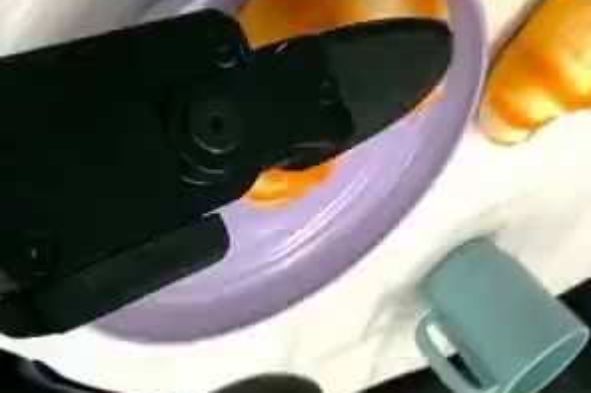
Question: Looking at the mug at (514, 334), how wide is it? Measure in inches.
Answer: Around 4.6 inches

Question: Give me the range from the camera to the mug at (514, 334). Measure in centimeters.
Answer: Around 51.3 centimeters

